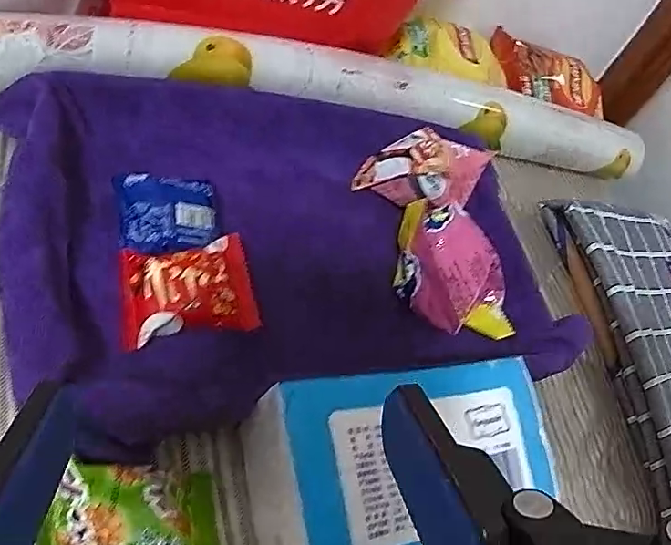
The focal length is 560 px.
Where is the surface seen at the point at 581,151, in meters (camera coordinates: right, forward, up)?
(0.269, 0.554, 0.124)

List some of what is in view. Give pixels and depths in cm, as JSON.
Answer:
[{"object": "purple towel", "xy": [283, 254], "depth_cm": 34.0}]

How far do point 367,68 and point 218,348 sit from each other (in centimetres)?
23.0

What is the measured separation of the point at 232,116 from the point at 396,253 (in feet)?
0.473

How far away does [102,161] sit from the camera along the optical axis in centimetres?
30.7

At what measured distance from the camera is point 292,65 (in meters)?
0.354

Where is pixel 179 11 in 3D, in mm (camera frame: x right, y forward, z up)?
(-103, 349, 182)

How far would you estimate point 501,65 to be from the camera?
23.17 inches

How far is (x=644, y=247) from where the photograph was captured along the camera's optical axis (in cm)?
53.3

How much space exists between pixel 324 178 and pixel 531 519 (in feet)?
1.096

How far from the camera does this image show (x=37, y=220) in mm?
237

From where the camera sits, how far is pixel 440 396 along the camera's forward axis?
0.872 feet

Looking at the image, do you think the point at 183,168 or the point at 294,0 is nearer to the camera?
the point at 183,168

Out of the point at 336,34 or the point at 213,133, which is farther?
the point at 336,34

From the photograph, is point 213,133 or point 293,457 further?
point 213,133

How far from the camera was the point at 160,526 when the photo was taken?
0.608ft

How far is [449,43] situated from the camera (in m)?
0.504

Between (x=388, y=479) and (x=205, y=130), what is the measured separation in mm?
241
